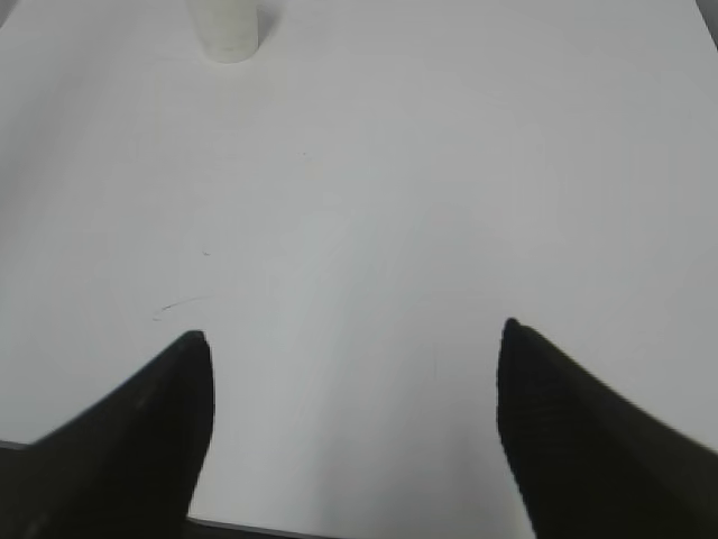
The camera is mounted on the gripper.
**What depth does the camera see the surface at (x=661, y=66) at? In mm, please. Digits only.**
514

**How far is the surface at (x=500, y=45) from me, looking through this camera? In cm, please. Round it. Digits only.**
53

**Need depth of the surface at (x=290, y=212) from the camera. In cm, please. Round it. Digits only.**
40

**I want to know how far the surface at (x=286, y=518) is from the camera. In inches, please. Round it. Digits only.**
11

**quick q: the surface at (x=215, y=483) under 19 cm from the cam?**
nope

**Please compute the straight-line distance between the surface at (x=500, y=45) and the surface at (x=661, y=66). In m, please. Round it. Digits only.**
0.15

